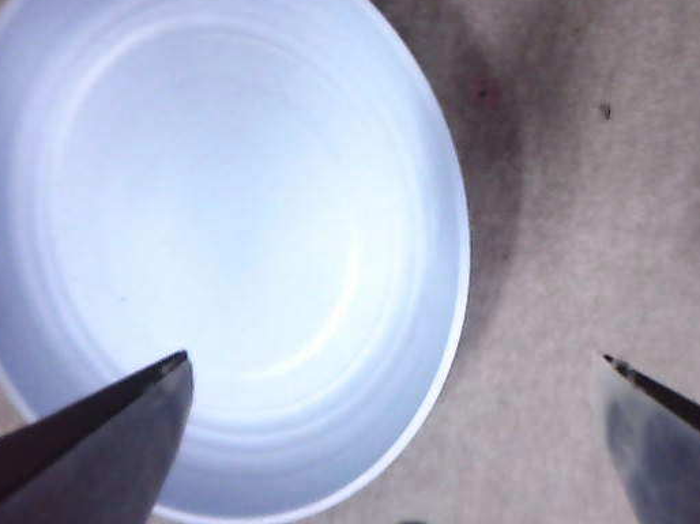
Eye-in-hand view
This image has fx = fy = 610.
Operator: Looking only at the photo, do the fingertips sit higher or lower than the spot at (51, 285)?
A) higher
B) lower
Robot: B)
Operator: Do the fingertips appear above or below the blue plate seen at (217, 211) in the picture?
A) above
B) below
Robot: B)
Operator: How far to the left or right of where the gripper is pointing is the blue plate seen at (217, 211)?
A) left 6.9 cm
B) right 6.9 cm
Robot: A)
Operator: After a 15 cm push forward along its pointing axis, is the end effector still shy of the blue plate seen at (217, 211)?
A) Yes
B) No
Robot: B)
